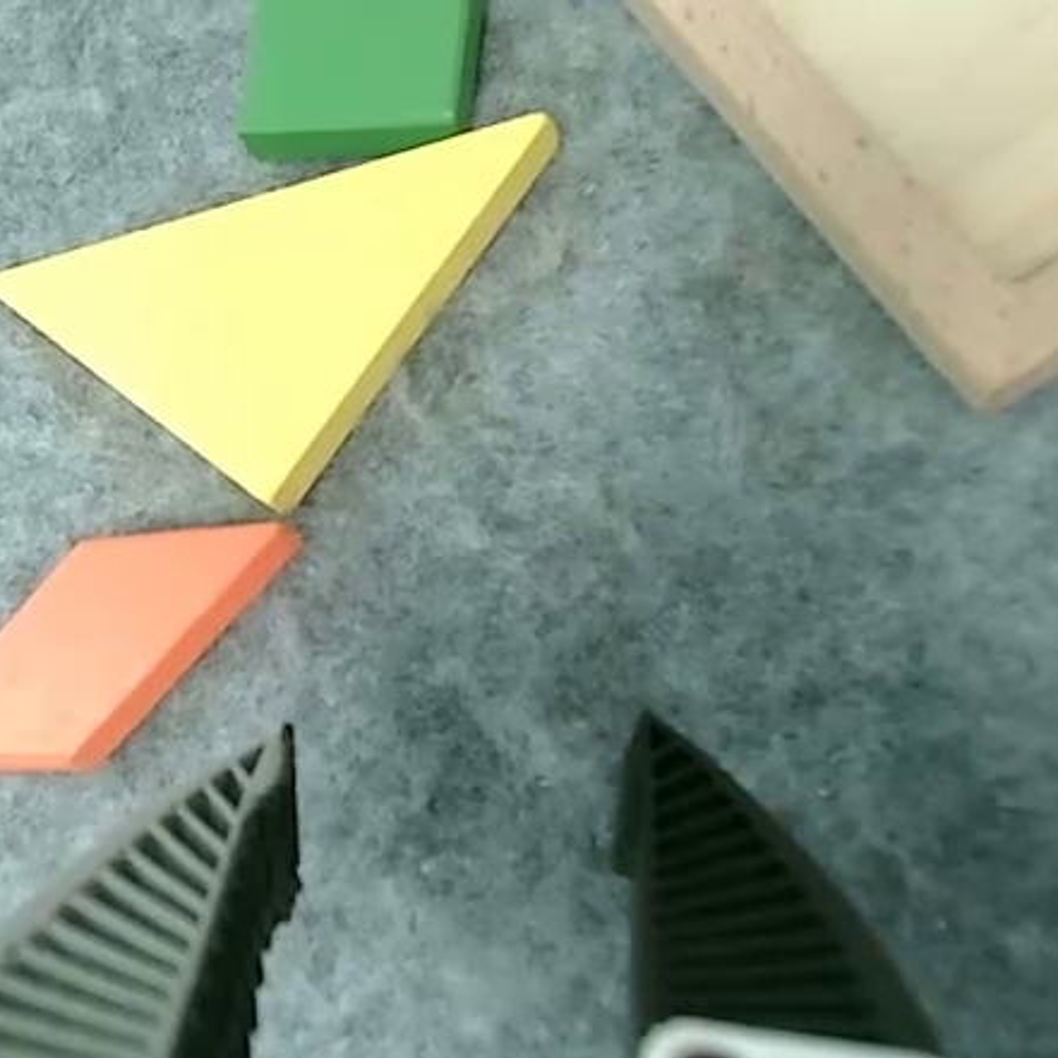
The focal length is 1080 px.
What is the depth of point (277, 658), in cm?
16.2
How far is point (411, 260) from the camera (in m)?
0.16
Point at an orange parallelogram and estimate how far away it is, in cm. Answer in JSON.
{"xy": [89, 646], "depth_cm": 16.4}
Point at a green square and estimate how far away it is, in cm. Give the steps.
Pixel: (361, 73)
Edges: (243, 81), (478, 81)
Span in the image = 478 - 243 = 235 px
Real span ≈ 3.7 cm
Depth = focal length × real span / span in the image = 1080 × 3.7 / 235 = 17.0 cm
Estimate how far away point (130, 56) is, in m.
0.19
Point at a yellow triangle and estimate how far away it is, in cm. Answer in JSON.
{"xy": [279, 315], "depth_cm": 16.2}
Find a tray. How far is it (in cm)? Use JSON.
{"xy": [893, 207], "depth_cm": 14.2}
